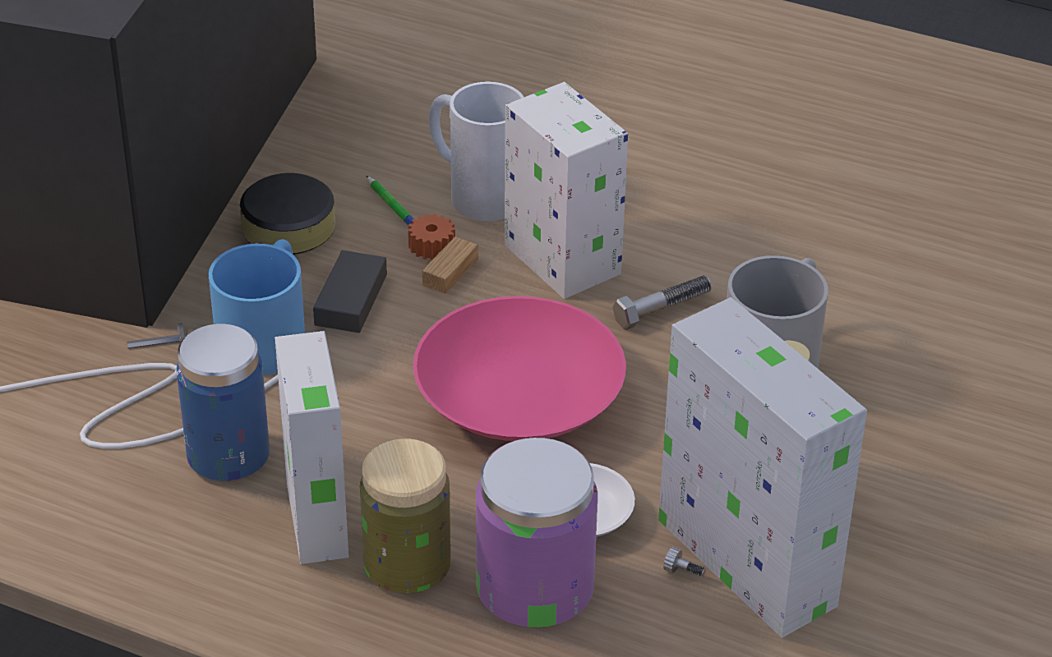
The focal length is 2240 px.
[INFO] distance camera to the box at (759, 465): 161cm
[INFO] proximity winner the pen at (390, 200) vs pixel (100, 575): pixel (100, 575)
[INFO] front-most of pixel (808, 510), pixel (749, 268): pixel (808, 510)
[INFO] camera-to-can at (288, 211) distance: 201cm
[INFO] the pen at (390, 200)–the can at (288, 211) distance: 11cm
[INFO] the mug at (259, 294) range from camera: 193cm
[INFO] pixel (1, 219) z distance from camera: 191cm
